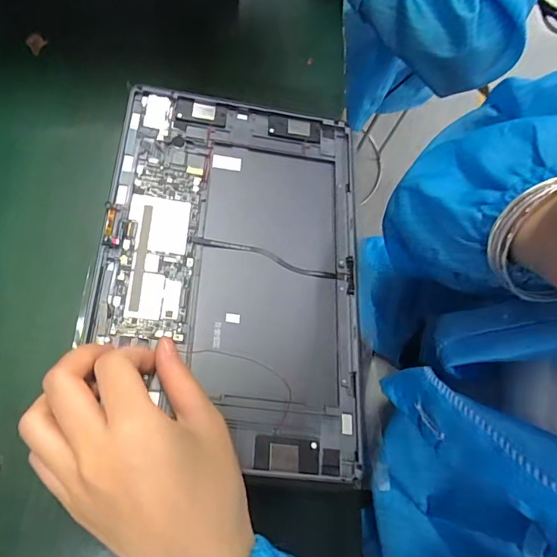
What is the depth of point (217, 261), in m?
0.273
